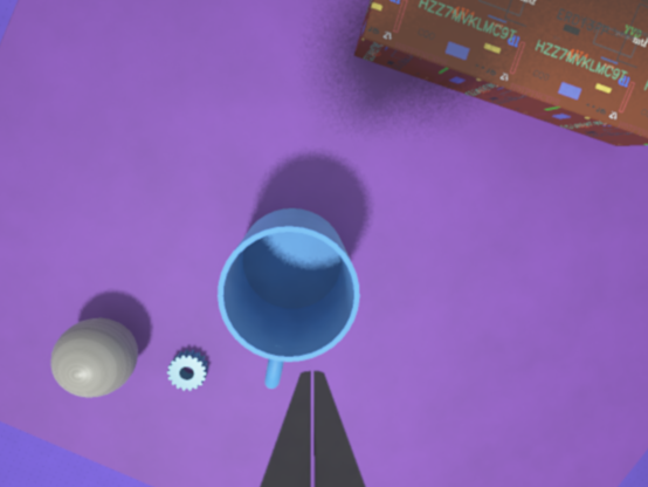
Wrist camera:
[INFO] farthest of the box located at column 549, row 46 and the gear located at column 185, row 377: The gear
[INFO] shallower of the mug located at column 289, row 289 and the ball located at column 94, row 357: The ball
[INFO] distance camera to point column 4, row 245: 33.3 centimeters
